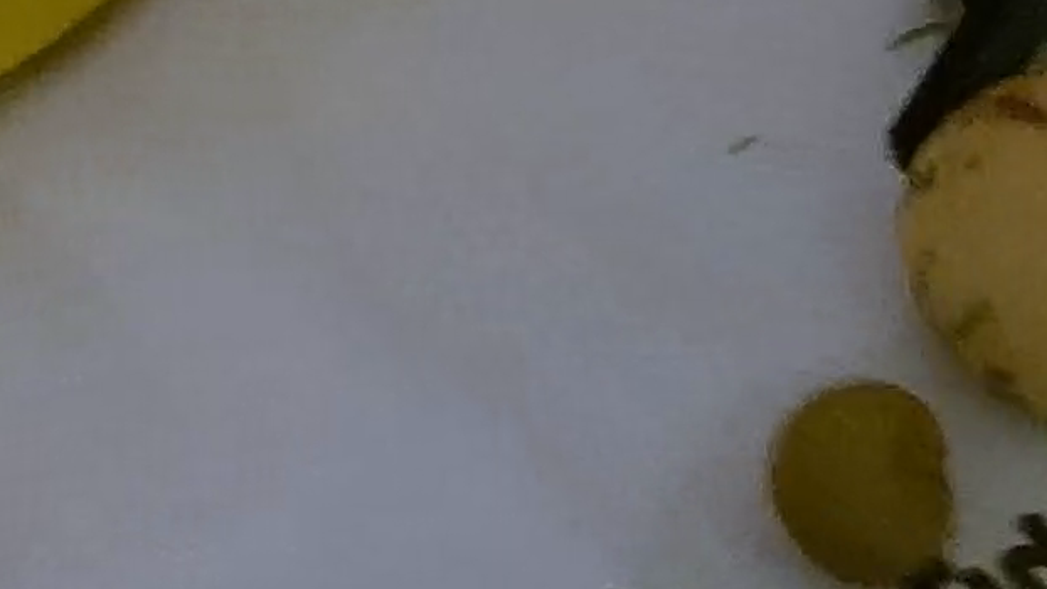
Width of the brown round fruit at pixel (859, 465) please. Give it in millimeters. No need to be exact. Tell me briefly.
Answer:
Approximately 28 millimeters.
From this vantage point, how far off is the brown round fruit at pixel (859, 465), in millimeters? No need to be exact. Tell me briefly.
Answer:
Roughly 188 millimeters.
